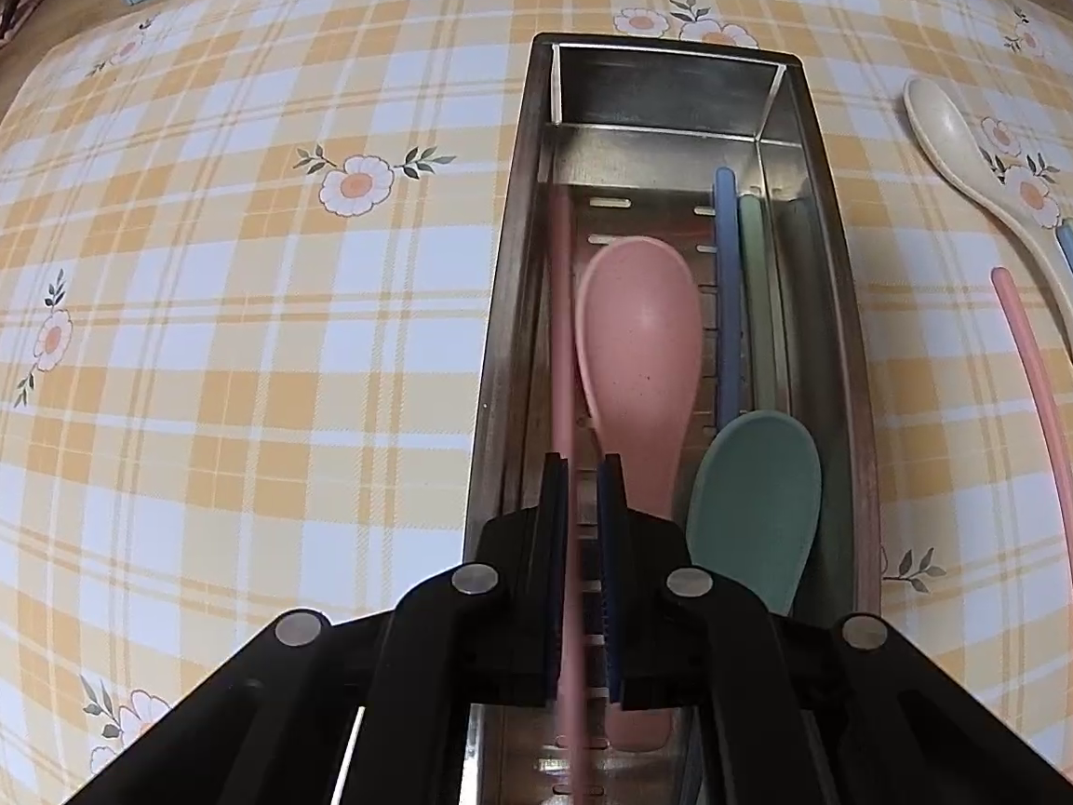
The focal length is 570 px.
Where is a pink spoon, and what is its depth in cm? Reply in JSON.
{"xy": [638, 336], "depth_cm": 15.5}
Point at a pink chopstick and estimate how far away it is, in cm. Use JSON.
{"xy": [563, 299], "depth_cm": 17.7}
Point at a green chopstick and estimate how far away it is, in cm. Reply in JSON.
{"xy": [755, 280], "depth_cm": 18.5}
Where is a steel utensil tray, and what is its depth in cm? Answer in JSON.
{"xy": [824, 224], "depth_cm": 15.3}
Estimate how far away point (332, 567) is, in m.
0.149
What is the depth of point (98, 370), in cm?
17.3
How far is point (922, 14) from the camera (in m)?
0.266
